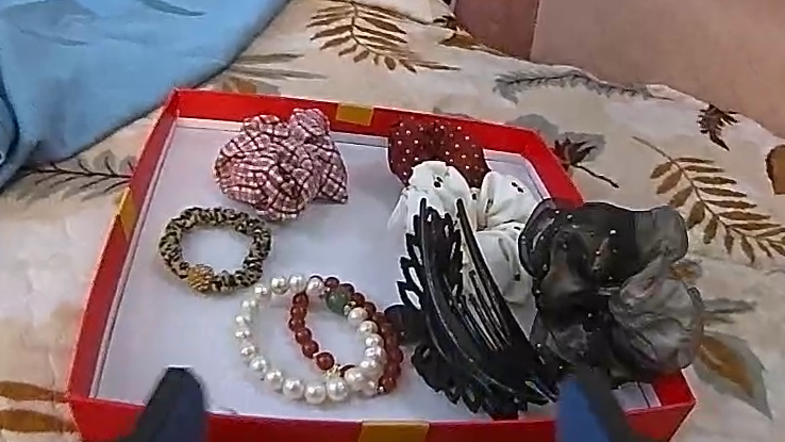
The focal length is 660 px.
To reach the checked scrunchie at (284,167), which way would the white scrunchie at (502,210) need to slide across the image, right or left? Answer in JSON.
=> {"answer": "left"}
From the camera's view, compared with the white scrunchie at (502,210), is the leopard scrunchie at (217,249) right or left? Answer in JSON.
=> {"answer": "left"}
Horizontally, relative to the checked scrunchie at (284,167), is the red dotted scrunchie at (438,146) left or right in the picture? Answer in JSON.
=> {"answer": "right"}
